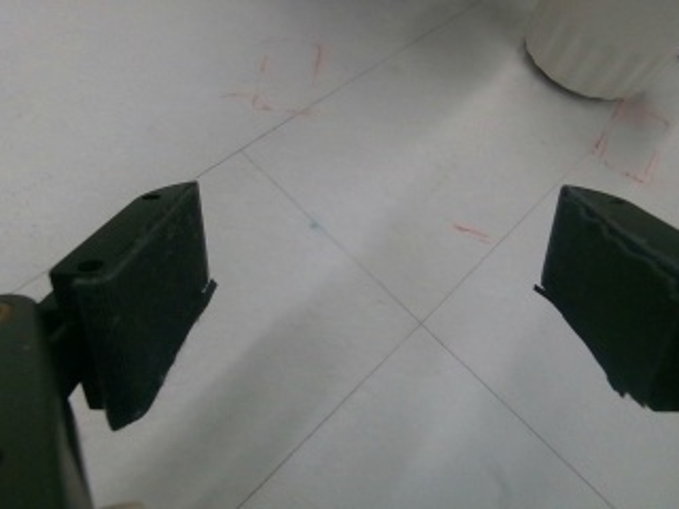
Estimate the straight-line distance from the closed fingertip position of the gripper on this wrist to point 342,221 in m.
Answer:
0.058

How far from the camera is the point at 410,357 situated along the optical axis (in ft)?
0.471

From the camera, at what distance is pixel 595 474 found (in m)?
0.133

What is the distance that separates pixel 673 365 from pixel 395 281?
93 millimetres

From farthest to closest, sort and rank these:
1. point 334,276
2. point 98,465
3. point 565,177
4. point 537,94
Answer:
1. point 537,94
2. point 565,177
3. point 334,276
4. point 98,465

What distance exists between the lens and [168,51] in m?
0.194

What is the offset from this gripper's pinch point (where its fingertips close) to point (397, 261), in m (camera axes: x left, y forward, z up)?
(-0.014, 0.052, -0.007)

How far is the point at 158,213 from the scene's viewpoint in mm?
86

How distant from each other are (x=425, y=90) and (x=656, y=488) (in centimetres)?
16.6

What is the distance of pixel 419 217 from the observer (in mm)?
169

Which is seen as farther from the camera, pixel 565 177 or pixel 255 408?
pixel 565 177

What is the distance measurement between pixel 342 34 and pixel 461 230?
0.110 m

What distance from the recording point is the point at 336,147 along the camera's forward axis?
0.591ft

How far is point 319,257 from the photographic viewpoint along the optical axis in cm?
15.7

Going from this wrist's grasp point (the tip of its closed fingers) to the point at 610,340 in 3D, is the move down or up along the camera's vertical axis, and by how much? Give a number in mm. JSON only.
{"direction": "down", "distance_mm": 20}

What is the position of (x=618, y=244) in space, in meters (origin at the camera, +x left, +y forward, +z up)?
(-0.047, 0.077, 0.002)

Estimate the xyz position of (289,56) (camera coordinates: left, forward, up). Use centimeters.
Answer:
(2.2, 20.1, 8.7)

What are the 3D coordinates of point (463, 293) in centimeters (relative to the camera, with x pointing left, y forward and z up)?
(-4.2, 15.6, -1.3)

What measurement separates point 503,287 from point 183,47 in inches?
6.42

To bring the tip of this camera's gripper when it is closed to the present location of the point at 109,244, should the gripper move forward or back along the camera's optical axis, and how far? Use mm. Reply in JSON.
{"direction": "back", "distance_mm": 30}

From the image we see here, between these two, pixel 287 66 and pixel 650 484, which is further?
pixel 287 66

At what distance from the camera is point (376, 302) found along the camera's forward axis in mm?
151

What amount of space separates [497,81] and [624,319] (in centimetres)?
16.1

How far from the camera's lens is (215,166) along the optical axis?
0.170 meters

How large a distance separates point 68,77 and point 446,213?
15.7cm

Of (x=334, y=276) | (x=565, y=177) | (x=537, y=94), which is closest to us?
(x=334, y=276)

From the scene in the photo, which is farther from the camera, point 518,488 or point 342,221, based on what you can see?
point 342,221
